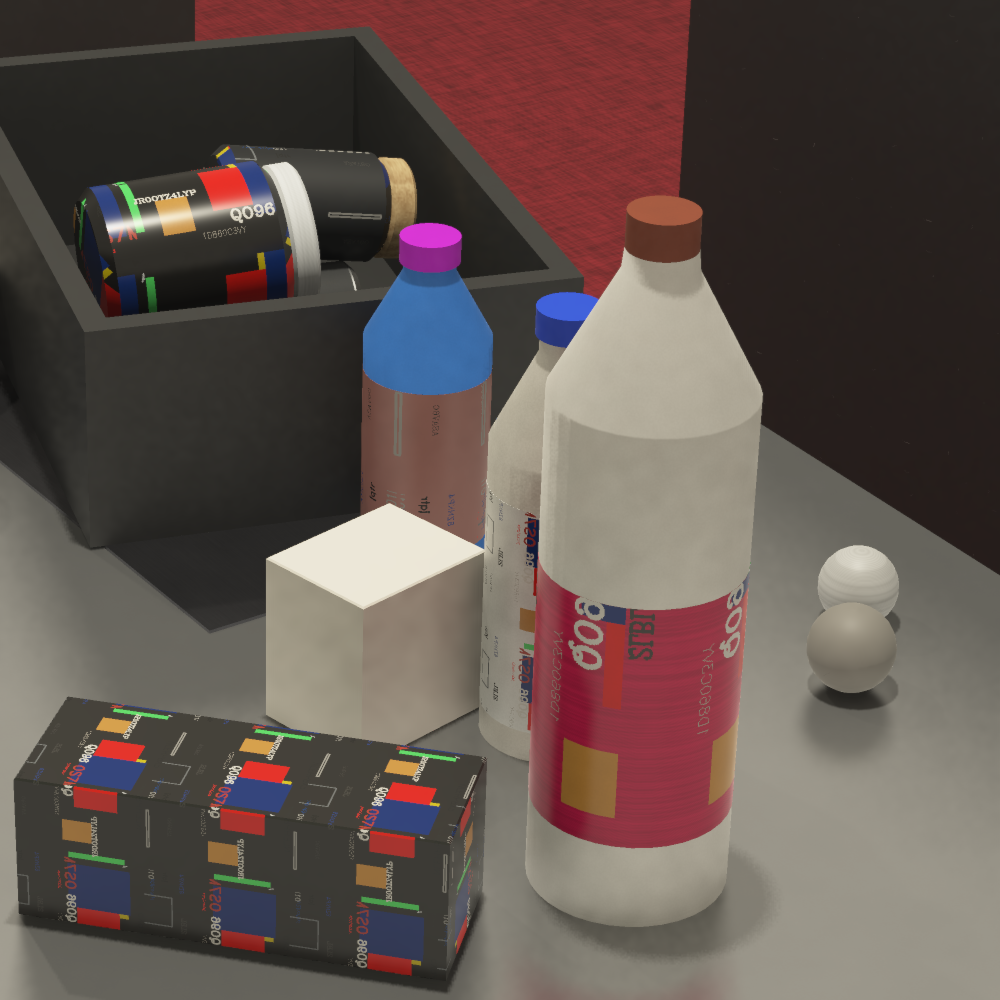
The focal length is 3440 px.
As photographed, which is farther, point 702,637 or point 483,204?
point 483,204

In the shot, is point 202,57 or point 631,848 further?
point 202,57

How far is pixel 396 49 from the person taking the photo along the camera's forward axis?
4996 millimetres

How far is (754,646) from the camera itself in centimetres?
167.2

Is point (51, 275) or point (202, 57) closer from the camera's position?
point (51, 275)

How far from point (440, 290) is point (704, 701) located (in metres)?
0.325

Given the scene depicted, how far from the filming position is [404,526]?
62.63 inches

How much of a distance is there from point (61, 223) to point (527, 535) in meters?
0.624

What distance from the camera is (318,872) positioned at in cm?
140.8

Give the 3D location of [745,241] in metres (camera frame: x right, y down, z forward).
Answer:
(0.168, -0.177, 2.348)

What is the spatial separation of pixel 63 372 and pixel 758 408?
1.616 feet

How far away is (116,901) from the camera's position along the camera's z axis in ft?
4.717

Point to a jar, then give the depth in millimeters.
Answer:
(198, 239), 1780 millimeters

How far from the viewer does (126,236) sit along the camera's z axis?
5.814ft

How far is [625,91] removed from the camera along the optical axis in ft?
15.997

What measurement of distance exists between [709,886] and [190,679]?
0.295m

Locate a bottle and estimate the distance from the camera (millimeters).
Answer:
[428,390], 1665 millimeters

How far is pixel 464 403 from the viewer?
1675 millimetres

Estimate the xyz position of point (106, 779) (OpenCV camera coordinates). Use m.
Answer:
(-0.163, 0.116, 1.422)
